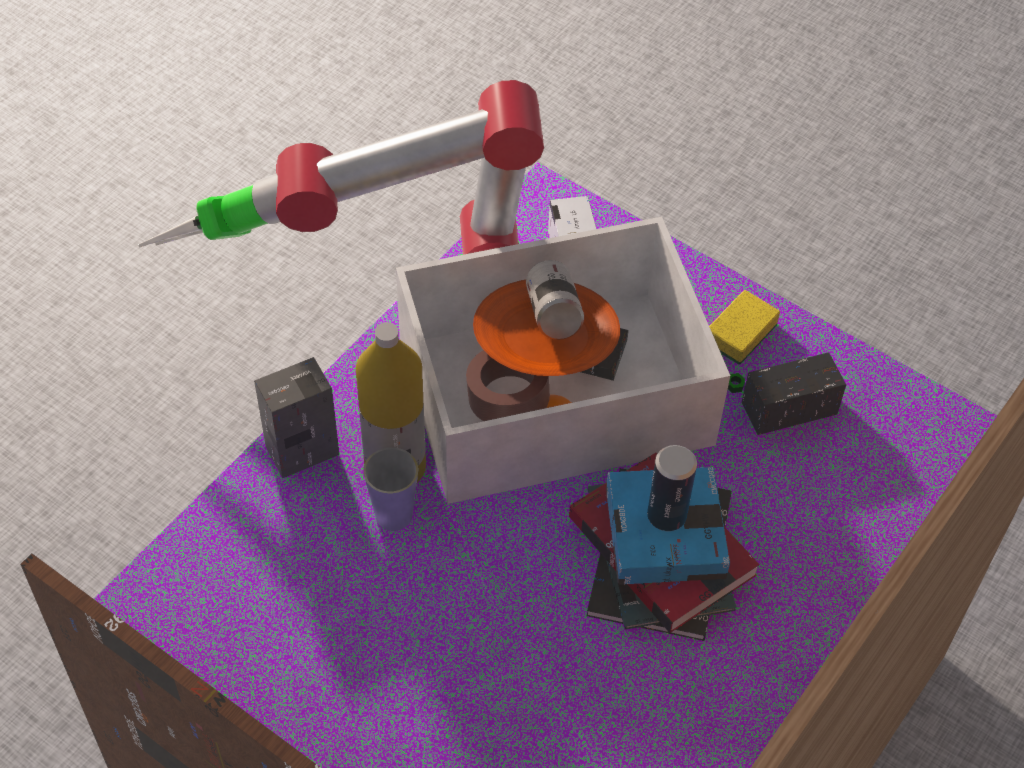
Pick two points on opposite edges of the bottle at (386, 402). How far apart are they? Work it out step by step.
Actual size ≈ 8.5 cm
Edges: (359, 404), (423, 401)
Size in pixels = √((423 - 359)² + (404 - 401)²) = 64 px
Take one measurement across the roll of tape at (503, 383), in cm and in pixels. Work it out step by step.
Actual size ≈ 11.4 cm
Edges: (467, 387), (548, 379)
Size in pixels = √((548 - 467)² + (387 - 379)²) = 81 px
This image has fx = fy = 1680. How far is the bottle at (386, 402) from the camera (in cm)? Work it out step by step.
Depth = focal length · actual size / size in pixels = 1680 · 8.5 / 64 = 223.1 cm
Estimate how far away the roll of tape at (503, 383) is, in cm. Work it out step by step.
Depth = focal length · actual size / size in pixels = 1680 · 11.4 / 81 = 236.4 cm
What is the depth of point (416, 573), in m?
2.302
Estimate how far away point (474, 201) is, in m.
2.443
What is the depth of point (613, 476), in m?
2.285
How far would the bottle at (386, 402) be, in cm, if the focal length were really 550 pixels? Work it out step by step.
Depth = focal length · actual size / size in pixels = 550 · 8.5 / 64 = 73.0 cm
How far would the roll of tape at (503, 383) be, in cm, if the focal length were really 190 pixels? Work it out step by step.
Depth = focal length · actual size / size in pixels = 190 · 11.4 / 81 = 26.7 cm
